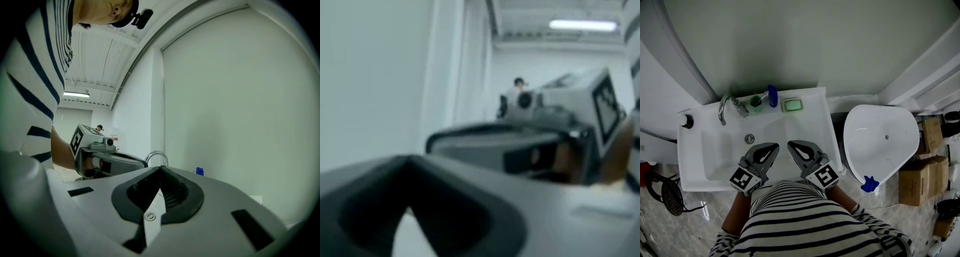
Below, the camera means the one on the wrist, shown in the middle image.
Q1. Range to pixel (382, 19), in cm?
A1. Pixel (382, 19) has a depth from the camera of 64.3 cm.

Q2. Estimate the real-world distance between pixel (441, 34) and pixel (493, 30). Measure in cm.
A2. The actual distance between pixel (441, 34) and pixel (493, 30) is close to 306.2 cm.

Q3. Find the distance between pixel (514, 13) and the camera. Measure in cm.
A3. Measured from the camera, pixel (514, 13) is 286.7 cm away.

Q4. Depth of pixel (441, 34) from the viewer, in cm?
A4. Pixel (441, 34) lies at roughly 121.5 cm from the camera.

